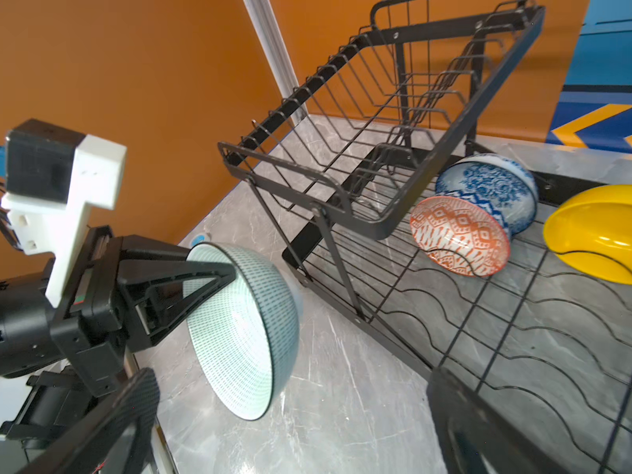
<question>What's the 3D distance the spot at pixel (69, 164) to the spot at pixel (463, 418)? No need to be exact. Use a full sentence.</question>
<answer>The spot at pixel (69, 164) and the spot at pixel (463, 418) are 190 mm apart.</answer>
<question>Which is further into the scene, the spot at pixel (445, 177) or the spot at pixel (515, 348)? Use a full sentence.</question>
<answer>From the camera's viewpoint, the farther of the spot at pixel (445, 177) and the spot at pixel (515, 348) is the spot at pixel (445, 177).</answer>
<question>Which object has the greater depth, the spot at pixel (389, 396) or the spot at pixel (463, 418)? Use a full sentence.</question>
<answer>As for the spot at pixel (389, 396) and the spot at pixel (463, 418), the farther away is the spot at pixel (389, 396).</answer>
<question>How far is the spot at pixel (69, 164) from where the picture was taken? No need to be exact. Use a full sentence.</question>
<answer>From where the picture was taken, the spot at pixel (69, 164) is about 122 mm away.</answer>
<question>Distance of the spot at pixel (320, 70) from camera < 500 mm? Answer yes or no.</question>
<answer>Yes.</answer>
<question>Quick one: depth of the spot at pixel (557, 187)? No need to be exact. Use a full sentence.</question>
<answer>The camera sees the spot at pixel (557, 187) at a depth of 357 mm.</answer>
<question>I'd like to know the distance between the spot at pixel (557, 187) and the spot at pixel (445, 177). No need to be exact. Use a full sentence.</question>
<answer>Going straight from the spot at pixel (557, 187) to the spot at pixel (445, 177) covers 125 mm.</answer>
